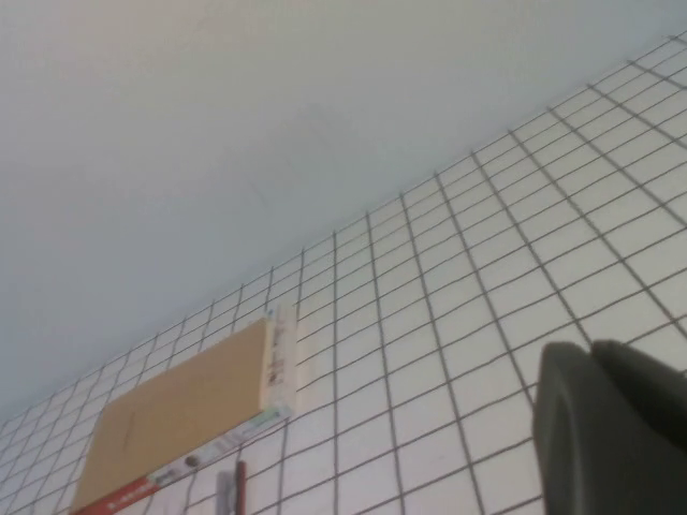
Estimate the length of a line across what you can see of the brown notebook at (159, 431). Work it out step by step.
Real size ≈ 23.2 cm
Edges: (81, 476), (296, 354)
Size in the image = √((296 − 81)² + (476 − 354)²) = 247 px
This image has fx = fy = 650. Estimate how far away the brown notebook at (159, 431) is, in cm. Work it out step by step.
Distance = focal length × real size ÷ size in the image = 650 × 23.2 ÷ 247 = 61.1 cm
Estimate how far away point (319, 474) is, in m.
0.456
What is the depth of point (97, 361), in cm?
90.8
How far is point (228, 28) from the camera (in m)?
0.670
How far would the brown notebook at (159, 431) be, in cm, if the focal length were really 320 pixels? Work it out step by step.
Distance = focal length × real size ÷ size in the image = 320 × 23.2 ÷ 247 = 30.1 cm
